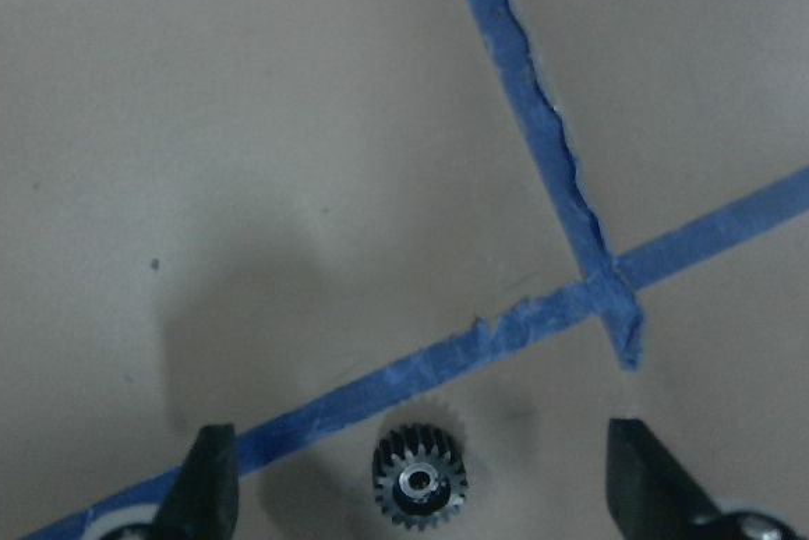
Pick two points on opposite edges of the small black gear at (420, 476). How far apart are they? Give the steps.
Actual span: about 2.2 cm
Endpoints: (374, 485), (463, 468)
Span in pixels = sqrt((463 - 374)^2 + (485 - 468)^2) = 91 px
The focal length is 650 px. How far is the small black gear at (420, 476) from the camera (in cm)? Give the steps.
Depth = focal length * actual span / span in pixels = 650 * 2.2 / 91 = 15.7 cm
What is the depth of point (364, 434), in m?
0.158
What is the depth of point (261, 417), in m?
0.156
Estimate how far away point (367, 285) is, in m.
0.152
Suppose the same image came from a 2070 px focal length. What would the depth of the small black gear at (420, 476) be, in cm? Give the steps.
Depth = focal length * actual span / span in pixels = 2070 * 2.2 / 91 = 50.0 cm
